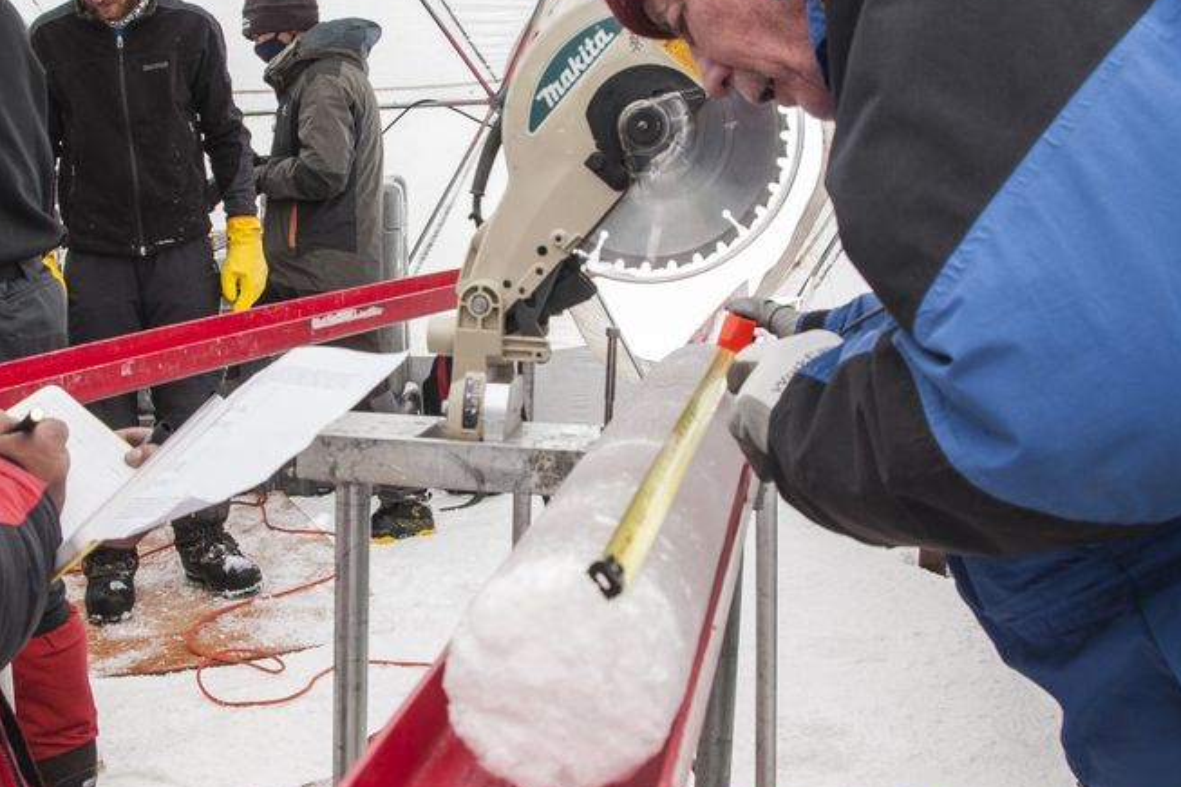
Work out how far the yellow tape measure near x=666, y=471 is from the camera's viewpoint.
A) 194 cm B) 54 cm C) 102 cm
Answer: C
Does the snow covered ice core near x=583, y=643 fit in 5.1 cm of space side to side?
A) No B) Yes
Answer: A
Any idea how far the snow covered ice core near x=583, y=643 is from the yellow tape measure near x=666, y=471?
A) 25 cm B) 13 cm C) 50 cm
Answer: B
